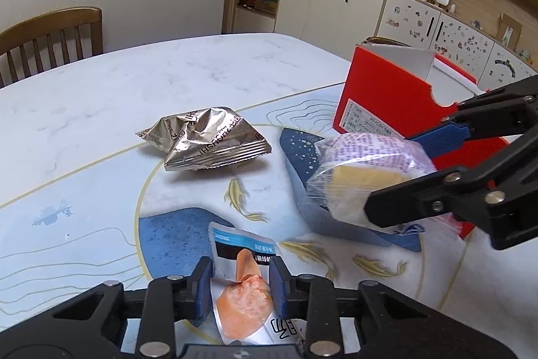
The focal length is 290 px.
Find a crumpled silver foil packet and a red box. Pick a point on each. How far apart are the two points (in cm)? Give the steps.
Crumpled silver foil packet: at (204, 143), depth ≈ 22.3 cm
Red box: at (394, 102), depth ≈ 25.3 cm
Difference in the image plane ≈ 19.1 cm
Depth difference = 25.3 - 22.3 = 3.0 cm
Total distance = √(difference in the image plane² + depth difference²) = √(19.1² + 3.0²) = 19.3 cm
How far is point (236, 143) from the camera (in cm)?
23.2
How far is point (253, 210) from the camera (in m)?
0.23
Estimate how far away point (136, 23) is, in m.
0.96
